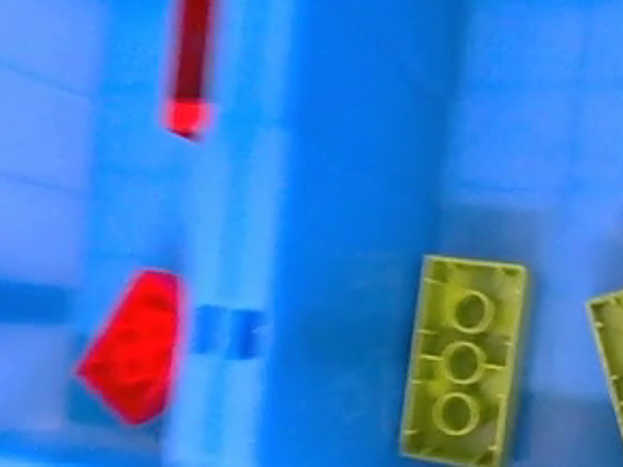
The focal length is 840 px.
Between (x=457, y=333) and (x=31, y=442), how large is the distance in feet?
0.53

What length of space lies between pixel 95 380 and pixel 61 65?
0.12 meters

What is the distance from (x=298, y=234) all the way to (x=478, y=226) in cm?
10.2

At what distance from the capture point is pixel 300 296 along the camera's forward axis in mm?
201

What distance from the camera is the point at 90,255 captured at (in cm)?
35.0

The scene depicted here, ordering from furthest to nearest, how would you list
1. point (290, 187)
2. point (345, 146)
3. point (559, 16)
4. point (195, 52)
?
point (195, 52) → point (559, 16) → point (345, 146) → point (290, 187)

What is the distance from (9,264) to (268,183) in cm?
16.3

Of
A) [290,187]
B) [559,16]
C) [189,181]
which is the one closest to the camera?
[290,187]

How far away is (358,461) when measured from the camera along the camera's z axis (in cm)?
23.5

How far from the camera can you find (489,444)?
250mm

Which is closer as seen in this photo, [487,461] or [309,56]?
[309,56]

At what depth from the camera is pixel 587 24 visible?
277 mm

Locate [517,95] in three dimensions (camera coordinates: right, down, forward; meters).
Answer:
(0.069, -0.046, 0.284)

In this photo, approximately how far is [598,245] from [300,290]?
11.5 centimetres

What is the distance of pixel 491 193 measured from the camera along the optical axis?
0.28 meters

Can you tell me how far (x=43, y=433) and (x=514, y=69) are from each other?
0.712 feet

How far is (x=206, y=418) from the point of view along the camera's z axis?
0.628 ft

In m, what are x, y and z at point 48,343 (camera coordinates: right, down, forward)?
(-0.102, 0.044, 0.337)

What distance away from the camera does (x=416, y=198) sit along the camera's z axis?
267 mm

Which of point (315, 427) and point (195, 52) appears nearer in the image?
point (315, 427)

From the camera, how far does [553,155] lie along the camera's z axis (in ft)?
0.91

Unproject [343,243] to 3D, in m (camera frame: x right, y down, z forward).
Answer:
(0.009, 0.003, 0.221)

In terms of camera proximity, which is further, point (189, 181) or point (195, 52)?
point (189, 181)
